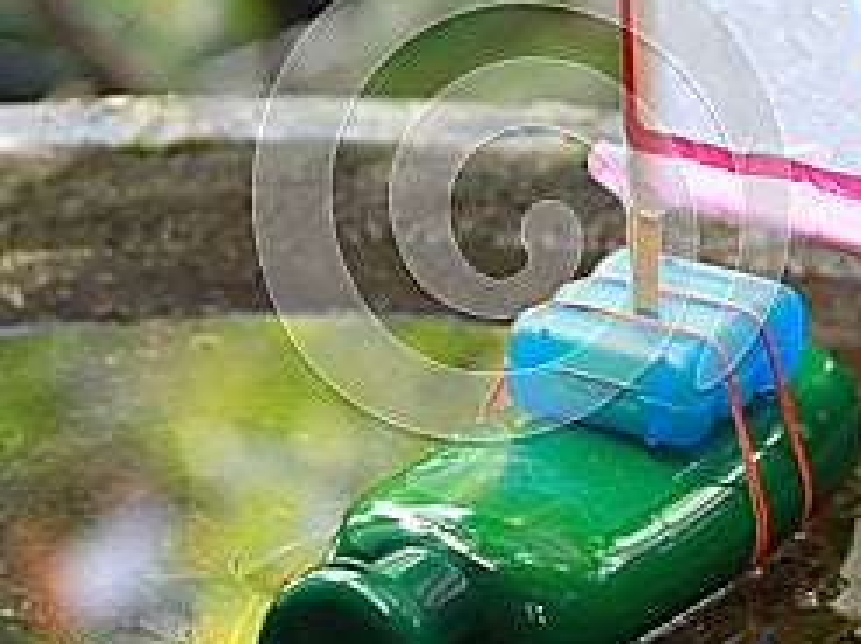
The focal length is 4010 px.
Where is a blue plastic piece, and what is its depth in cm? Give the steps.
Position in the image: (652, 351)
Edges: (505, 372), (803, 327)
Span in the image = √((803 - 505)² + (372 - 327)²) = 301 px
Real span ≈ 6.1 cm
Distance from the camera = focal length · real span / span in the image = 4010 · 6.1 / 301 = 81.3 cm
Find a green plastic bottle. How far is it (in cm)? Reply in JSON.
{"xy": [533, 554], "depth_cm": 78.0}
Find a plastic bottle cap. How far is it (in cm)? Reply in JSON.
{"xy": [365, 642], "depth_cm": 75.4}
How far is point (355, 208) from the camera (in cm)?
101.4
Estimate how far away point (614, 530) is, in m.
0.791
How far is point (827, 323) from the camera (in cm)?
97.9
